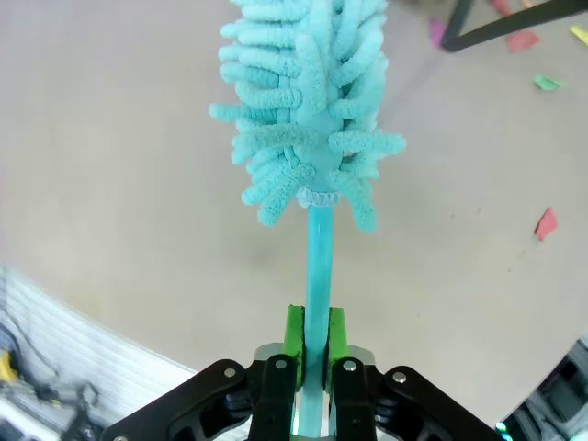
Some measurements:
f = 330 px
From where the picture was taken, pixel (557, 304) is about 26.8cm away.
Pixel (378, 289) and pixel (470, 296) sit about 9.1cm from each other.
The front-to-back separation from pixel (441, 53) back to pixel (470, 296) is 6.7cm.
Seen from the camera, pixel (378, 289) lies at a depth of 27.8cm.
The photo places pixel (424, 13) at a depth of 19.7cm.
Along the optical axis, pixel (344, 231) lies beyond pixel (400, 77) by 4.5cm.
